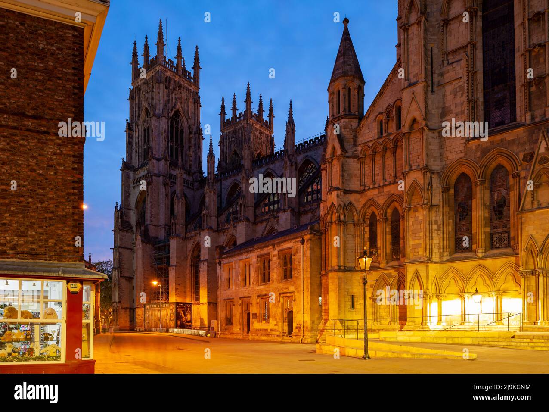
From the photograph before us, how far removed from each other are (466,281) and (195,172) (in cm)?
5826

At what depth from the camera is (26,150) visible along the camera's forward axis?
42.5 ft

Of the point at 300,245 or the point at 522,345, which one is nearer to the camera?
the point at 522,345

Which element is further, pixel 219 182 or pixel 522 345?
pixel 219 182

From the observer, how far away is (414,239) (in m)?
27.3

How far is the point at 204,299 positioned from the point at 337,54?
113ft

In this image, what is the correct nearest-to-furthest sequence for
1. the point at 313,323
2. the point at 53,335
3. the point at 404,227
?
1. the point at 53,335
2. the point at 404,227
3. the point at 313,323

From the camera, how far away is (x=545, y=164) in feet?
74.5

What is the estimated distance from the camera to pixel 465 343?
2211cm

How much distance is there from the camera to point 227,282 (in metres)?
44.8

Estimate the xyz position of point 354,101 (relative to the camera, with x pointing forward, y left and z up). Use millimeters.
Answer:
(32237, -4887, 6398)

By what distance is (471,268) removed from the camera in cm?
2586

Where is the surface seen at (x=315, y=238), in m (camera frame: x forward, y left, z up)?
(34.54, -2.67, -2.10)

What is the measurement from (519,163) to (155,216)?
55.0 meters

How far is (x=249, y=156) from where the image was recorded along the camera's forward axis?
207 ft

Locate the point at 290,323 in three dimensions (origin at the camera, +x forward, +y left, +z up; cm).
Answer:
(3610, -106, -799)

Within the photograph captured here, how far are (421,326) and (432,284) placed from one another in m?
2.21

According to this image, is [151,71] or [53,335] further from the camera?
[151,71]

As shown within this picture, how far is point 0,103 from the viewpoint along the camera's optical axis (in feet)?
42.4

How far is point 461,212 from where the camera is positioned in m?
27.1

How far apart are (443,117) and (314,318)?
48.4 feet

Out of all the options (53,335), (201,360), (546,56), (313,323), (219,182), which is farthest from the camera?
(219,182)

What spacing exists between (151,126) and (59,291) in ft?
217
